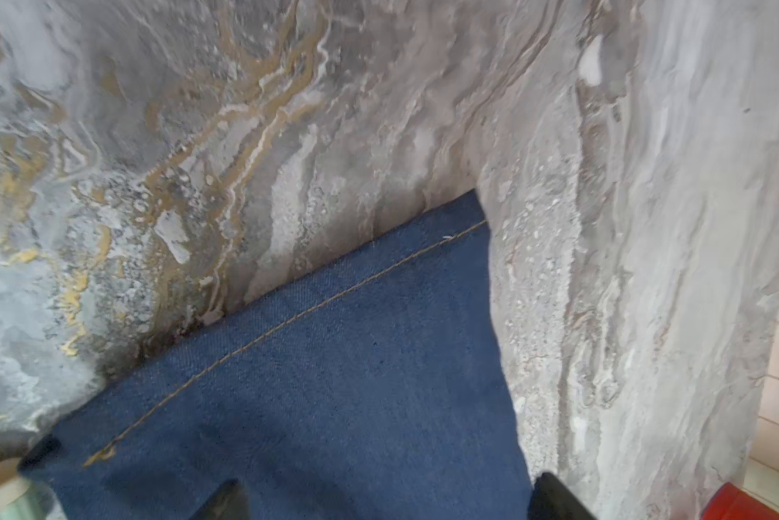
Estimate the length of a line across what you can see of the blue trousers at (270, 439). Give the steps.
Actual span ≈ 20.6 cm
Edges: (33, 479), (510, 400)
Apparent span = √((510 - 33)² + (479 - 400)²) = 483 px
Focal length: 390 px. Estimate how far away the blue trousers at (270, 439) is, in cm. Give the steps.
Distance = focal length × actual span / apparent span = 390 × 20.6 / 483 = 16.6 cm
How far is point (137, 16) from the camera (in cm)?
10.9
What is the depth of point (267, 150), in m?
0.13
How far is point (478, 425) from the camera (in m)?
0.22
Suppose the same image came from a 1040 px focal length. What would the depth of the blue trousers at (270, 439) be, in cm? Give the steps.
Distance = focal length × actual span / apparent span = 1040 × 20.6 / 483 = 44.4 cm
